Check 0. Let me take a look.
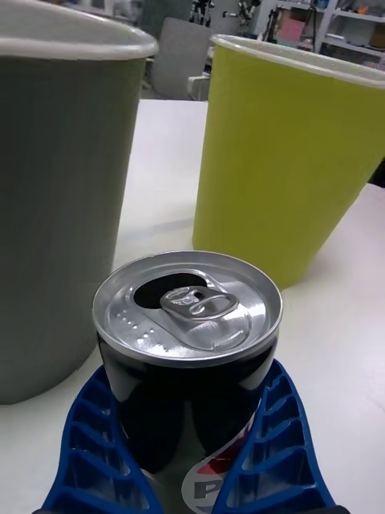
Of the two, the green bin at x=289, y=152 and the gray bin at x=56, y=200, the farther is the green bin.
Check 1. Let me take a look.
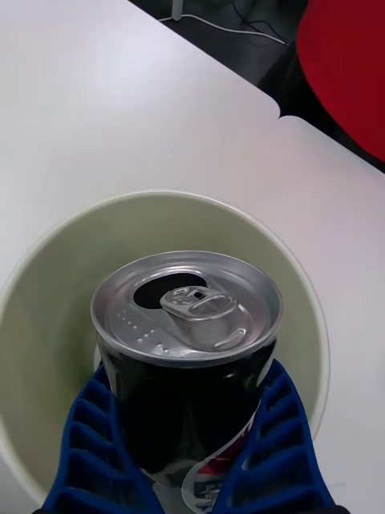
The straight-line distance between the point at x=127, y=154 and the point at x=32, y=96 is 19.6 centimetres.
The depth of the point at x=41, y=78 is 54.3 centimetres.
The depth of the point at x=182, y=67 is 59.9 centimetres.
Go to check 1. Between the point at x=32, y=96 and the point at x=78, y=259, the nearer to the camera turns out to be the point at x=78, y=259.
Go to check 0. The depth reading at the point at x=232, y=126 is 27.7 centimetres.
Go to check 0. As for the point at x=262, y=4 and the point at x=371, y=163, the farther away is the point at x=262, y=4.
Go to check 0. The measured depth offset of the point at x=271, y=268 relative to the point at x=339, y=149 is 9.8 centimetres.
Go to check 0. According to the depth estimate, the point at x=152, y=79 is 303.5 centimetres from the camera.
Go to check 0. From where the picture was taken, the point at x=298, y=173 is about 27.1 centimetres away.
